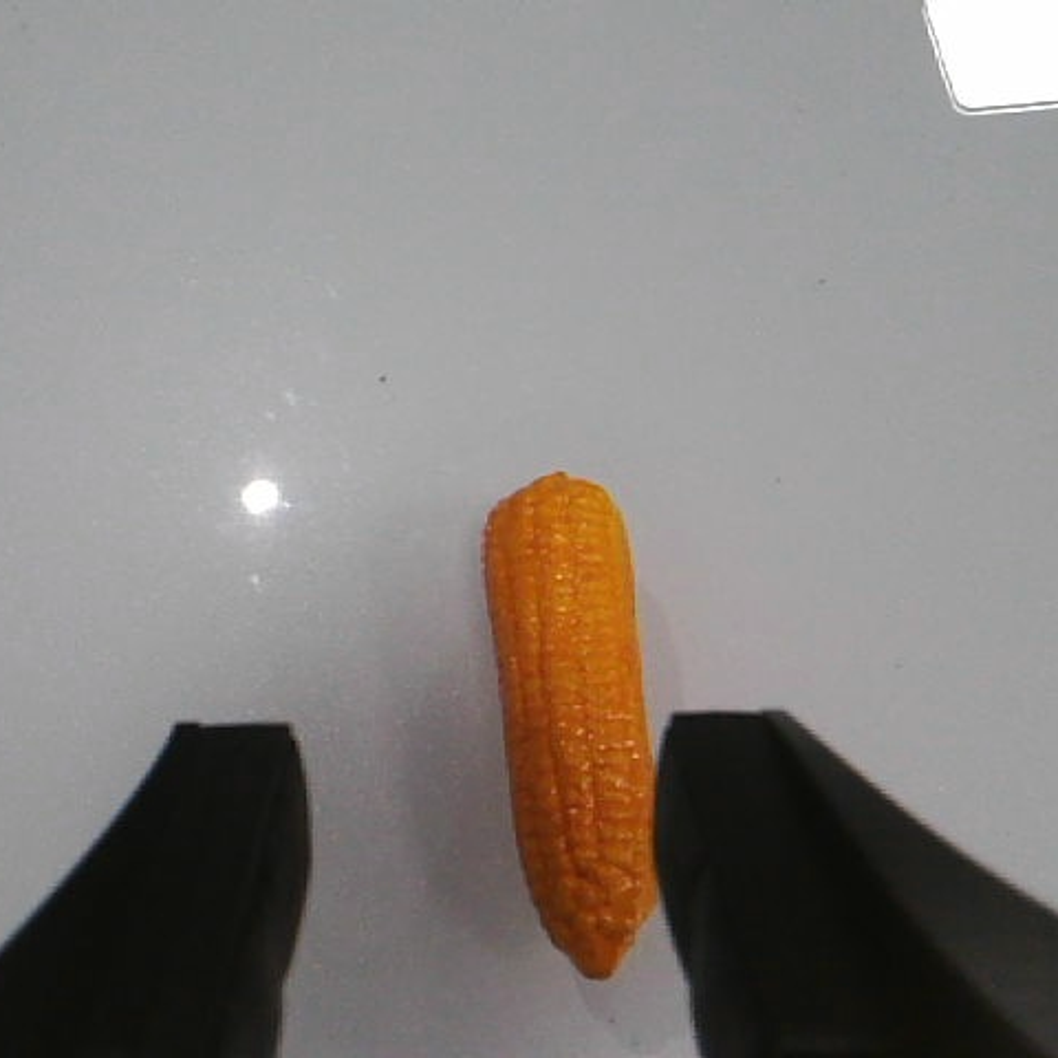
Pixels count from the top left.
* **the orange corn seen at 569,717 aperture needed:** 3.9 cm
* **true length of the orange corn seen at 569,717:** 13.6 cm
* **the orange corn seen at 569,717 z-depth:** 28.0 cm
